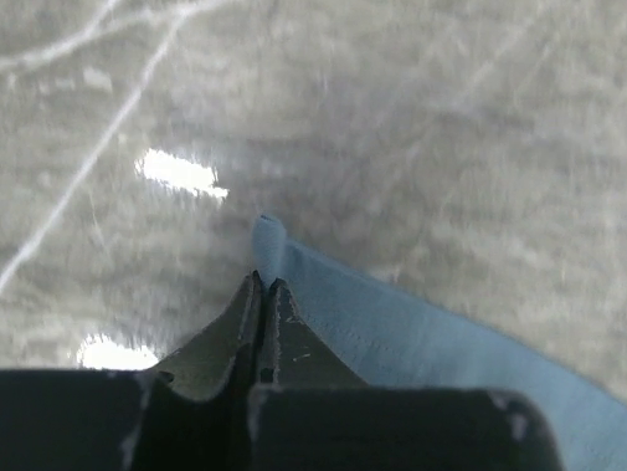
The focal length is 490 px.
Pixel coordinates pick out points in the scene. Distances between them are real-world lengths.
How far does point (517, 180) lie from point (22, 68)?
157 mm

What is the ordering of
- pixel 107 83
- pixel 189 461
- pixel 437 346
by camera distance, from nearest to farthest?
pixel 189 461, pixel 107 83, pixel 437 346

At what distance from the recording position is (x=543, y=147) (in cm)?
15.9

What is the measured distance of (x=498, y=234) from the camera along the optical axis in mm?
161

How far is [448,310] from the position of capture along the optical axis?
163mm

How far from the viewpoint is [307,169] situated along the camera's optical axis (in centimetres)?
15.2

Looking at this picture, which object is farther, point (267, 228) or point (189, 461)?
point (267, 228)

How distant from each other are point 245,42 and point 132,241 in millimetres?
70

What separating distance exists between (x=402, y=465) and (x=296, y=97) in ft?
0.43

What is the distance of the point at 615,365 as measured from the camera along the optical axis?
0.565 ft

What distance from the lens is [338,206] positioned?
0.15 m

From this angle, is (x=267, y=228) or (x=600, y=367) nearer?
(x=267, y=228)

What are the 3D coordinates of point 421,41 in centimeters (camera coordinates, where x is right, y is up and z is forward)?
(3.3, 6.0, 15.1)

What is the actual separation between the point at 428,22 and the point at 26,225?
0.454ft

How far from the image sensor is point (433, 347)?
0.16m

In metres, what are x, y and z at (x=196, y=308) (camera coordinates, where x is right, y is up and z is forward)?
(-0.037, -0.023, 0.153)

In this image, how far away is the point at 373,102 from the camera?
151 millimetres

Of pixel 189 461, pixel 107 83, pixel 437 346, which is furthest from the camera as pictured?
pixel 437 346

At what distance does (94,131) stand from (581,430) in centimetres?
19.0

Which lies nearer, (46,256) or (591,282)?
(46,256)

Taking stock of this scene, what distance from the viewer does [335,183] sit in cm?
15.3

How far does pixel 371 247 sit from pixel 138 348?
0.08m

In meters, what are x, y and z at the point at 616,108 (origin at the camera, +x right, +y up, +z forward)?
(0.098, 0.041, 0.161)
